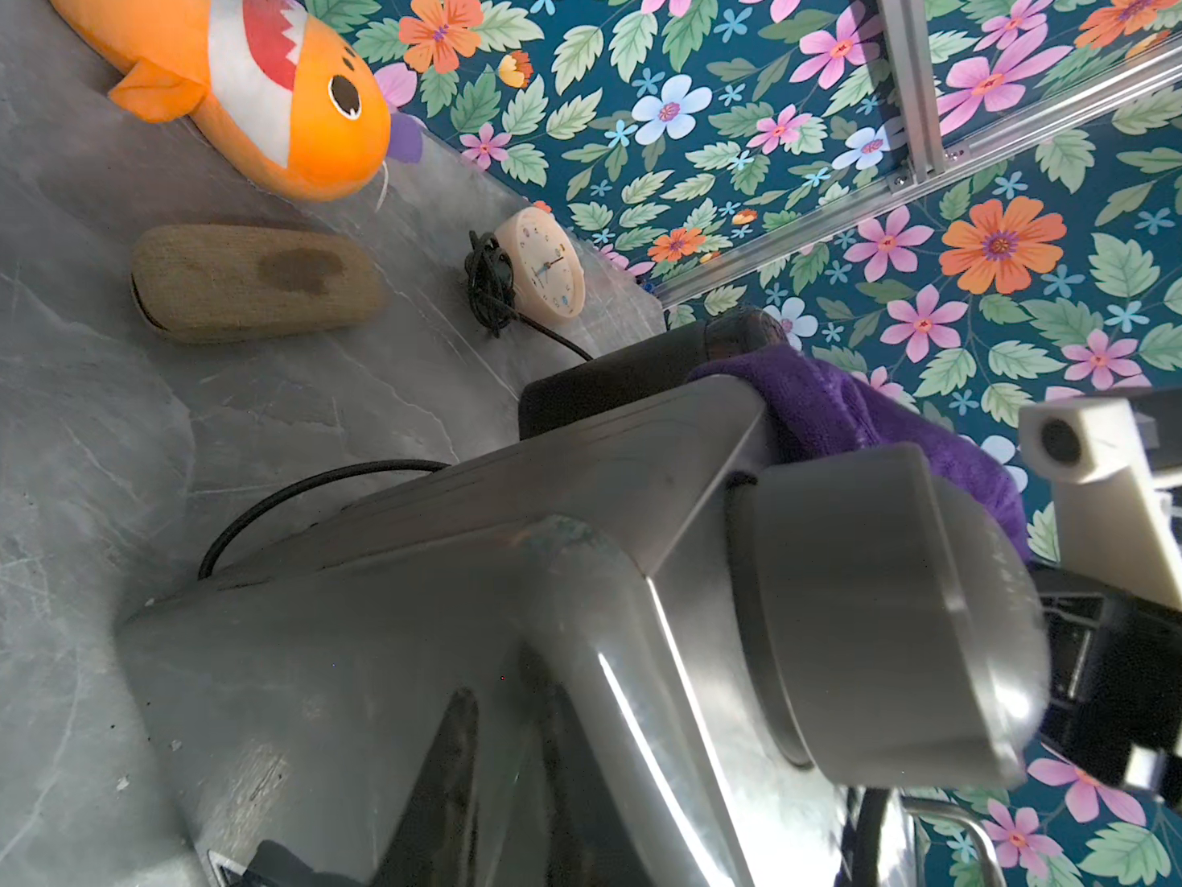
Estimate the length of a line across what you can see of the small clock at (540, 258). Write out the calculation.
Real size ~ 12.5 cm
Edge pixels: (525, 207), (558, 320)
Size in pixels = sqrt((558 - 525)**2 + (320 - 207)**2) = 118 px
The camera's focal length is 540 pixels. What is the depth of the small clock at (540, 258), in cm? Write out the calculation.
Distance = focal length * real size / size in pixels = 540 * 12.5 / 118 = 57.2 cm
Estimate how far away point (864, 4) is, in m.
0.517
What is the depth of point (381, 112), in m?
0.356
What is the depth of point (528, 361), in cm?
58.4
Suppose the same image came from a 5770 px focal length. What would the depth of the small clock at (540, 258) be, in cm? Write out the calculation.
Distance = focal length * real size / size in pixels = 5770 * 12.5 / 118 = 611.2 cm
